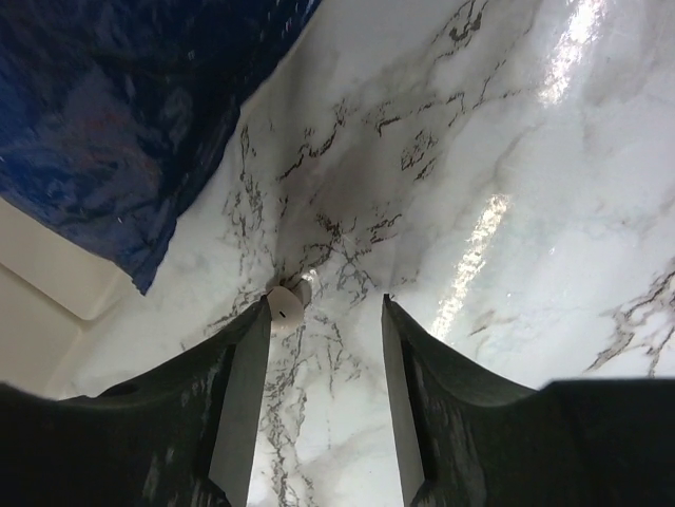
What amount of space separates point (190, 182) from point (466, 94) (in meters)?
0.084

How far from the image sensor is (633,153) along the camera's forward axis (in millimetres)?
126

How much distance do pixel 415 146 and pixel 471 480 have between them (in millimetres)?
101

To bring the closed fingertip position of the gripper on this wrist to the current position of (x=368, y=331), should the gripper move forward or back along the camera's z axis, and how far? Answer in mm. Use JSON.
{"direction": "forward", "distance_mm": 20}

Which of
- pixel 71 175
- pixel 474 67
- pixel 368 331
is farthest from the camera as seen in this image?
pixel 368 331

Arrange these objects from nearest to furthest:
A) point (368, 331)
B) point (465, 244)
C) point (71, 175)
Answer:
point (71, 175), point (465, 244), point (368, 331)

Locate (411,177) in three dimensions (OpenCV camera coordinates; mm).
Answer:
(24, -26, 137)

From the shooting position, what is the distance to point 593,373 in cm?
16.6

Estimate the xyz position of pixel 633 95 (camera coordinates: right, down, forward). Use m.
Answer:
(0.085, -0.046, 0.119)

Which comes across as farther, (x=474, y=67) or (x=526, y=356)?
(x=526, y=356)

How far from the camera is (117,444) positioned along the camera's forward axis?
0.051 meters

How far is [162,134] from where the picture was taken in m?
0.088

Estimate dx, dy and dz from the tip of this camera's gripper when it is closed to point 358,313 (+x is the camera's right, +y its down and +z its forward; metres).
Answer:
(0.013, 0.003, 0.016)

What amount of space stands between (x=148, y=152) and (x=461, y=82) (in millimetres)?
89

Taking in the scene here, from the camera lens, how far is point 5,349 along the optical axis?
160 millimetres

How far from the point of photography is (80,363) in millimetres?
198

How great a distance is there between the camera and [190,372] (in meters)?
0.085

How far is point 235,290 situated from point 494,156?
0.355ft

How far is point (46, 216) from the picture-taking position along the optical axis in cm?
11.0

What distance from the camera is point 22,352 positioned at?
0.526ft

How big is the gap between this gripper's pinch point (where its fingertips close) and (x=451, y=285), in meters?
0.049

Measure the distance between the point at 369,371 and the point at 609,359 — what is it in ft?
0.314

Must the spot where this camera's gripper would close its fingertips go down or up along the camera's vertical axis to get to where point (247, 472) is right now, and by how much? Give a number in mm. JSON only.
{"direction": "down", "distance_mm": 40}

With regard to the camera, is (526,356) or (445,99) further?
(526,356)

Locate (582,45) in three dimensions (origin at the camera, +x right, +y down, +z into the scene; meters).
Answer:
(0.068, -0.058, 0.114)

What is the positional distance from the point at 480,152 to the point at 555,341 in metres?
0.083

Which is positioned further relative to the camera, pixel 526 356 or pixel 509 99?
pixel 526 356
